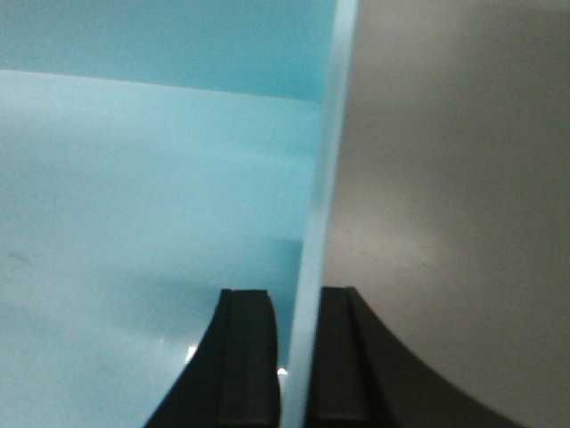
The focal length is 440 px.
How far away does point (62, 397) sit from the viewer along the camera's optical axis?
0.203 m

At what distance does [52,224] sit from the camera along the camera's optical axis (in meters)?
0.206

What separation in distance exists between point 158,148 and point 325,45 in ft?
0.288

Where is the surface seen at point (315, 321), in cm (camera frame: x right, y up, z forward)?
(0.7, -2.6, 9.2)

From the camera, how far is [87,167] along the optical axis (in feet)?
0.676

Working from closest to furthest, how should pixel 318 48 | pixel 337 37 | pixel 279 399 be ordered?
pixel 279 399
pixel 337 37
pixel 318 48

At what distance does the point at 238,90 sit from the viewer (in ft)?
0.687

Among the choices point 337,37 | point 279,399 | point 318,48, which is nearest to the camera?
point 279,399

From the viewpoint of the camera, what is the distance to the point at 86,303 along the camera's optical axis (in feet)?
0.673

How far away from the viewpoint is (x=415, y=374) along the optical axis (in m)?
0.078

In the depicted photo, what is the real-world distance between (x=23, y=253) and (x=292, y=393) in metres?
0.176

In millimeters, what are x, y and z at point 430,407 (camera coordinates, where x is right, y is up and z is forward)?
(22, -32, 67)

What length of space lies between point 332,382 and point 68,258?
0.166 m

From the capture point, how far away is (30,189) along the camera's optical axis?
208 millimetres

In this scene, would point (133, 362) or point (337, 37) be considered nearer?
point (337, 37)

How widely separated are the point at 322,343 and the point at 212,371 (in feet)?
0.075

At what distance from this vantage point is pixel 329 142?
0.399 feet

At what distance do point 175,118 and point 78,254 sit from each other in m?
0.078

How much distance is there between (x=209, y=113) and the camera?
0.687 ft

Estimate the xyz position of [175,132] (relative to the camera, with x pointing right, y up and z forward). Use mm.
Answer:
(-51, 31, 207)

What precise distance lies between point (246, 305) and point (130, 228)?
0.388 feet

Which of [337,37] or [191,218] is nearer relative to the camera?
[337,37]

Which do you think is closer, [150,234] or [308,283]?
[308,283]
